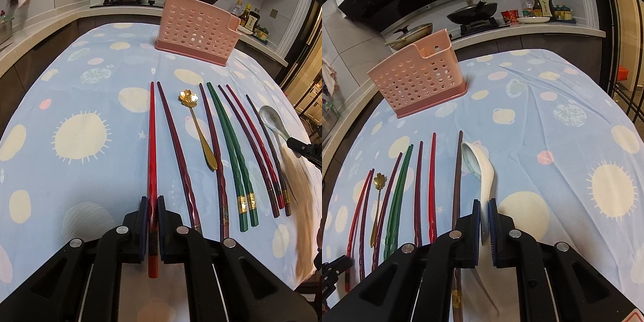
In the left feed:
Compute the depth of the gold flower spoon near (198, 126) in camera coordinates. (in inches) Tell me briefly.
That's 7.3 inches.
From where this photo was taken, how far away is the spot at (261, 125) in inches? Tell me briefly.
Roughly 8.7 inches.
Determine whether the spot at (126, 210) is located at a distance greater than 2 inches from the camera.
yes
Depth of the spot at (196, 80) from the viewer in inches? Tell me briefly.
It's 9.4 inches away.
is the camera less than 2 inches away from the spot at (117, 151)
no
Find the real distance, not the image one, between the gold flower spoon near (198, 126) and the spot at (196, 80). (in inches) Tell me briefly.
Just about 4.5 inches.
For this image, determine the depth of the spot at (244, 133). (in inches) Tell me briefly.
Somewhere near 7.9 inches.
